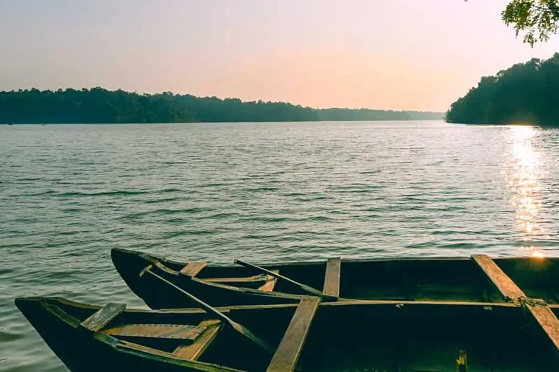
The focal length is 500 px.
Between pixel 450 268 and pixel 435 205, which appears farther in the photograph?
pixel 435 205

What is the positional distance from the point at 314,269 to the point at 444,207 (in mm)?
16610

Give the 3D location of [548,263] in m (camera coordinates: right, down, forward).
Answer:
(4.91, 1.41, 9.03)

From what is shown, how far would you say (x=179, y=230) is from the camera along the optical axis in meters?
20.0

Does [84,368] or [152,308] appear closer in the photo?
[84,368]

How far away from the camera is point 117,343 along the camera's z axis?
606cm

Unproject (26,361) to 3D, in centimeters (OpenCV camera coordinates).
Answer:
(-466, 325, 914)

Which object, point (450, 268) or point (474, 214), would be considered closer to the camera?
point (450, 268)

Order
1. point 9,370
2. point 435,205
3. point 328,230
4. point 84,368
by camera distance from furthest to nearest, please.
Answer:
point 435,205 → point 328,230 → point 9,370 → point 84,368

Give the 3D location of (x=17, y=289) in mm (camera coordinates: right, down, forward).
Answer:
(-6946, 2756, 13109)

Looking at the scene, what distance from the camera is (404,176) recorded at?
37969mm

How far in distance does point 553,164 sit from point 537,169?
14.9ft

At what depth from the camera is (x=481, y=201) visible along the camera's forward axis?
2627 cm

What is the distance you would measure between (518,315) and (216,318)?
13.5 feet

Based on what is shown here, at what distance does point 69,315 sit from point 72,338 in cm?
37

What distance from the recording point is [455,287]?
9.20 metres

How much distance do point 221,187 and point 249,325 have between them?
26016 millimetres

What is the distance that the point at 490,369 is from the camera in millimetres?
6684

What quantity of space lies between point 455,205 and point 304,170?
20076mm

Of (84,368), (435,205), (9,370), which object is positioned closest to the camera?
(84,368)

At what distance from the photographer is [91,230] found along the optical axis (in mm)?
20141

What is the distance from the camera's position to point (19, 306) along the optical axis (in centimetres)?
658

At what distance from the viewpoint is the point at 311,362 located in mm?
7000
